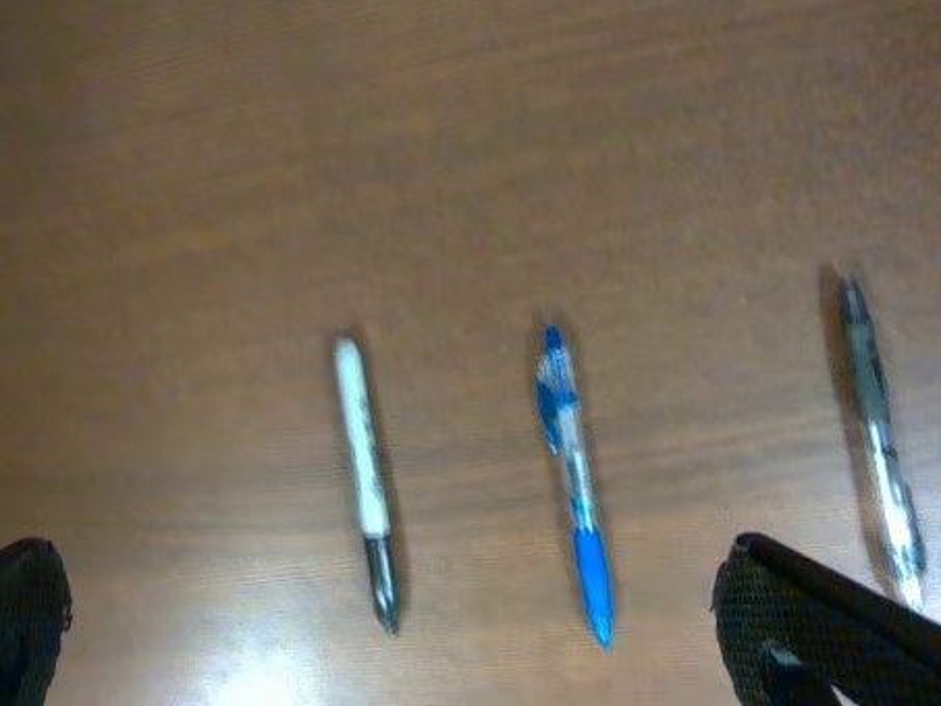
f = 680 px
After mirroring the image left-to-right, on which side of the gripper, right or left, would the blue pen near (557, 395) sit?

left

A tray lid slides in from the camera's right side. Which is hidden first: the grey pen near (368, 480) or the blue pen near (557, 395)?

the blue pen

